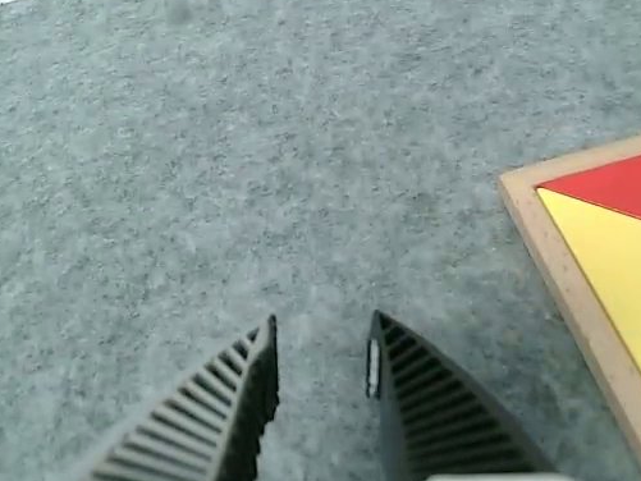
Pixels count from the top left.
<question>Which is further off, the spot at pixel <433, 160> or the spot at pixel <127, 24>? Reply in plain English.</question>
<answer>Comparing how far the spot at pixel <433, 160> and the spot at pixel <127, 24> are from the camera, the farther is the spot at pixel <127, 24>.</answer>
<question>Which is further off, the spot at pixel <72, 381> or the spot at pixel <179, 403>? Reply in plain English.</question>
<answer>Comparing how far the spot at pixel <72, 381> and the spot at pixel <179, 403> are from the camera, the farther is the spot at pixel <72, 381>.</answer>
<question>Range to the spot at pixel <477, 262> (mm)? Reply in plain English.</question>
<answer>Seen from the camera, the spot at pixel <477, 262> lies at a depth of 205 millimeters.</answer>
<question>Range to the spot at pixel <9, 376> (mm)? Reply in plain English.</question>
<answer>The spot at pixel <9, 376> lies at roughly 203 millimeters from the camera.</answer>
<question>Report the depth value at the spot at pixel <146, 224>. Measure in mm. Reply in plain English.</question>
<answer>The picture puts the spot at pixel <146, 224> at a depth of 229 millimeters.</answer>
<question>In three-dimensional space, how far apart are the spot at pixel <477, 262> and the spot at pixel <127, 24> (mm)? Reply in plain English.</question>
<answer>The spot at pixel <477, 262> and the spot at pixel <127, 24> are 218 millimeters apart.</answer>
